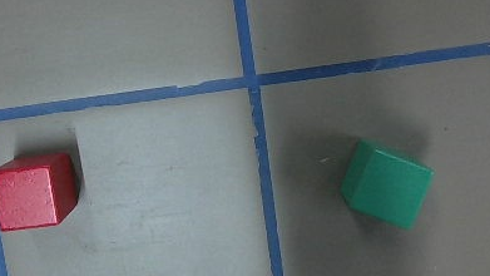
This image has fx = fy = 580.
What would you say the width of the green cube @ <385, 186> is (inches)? 2.4 in
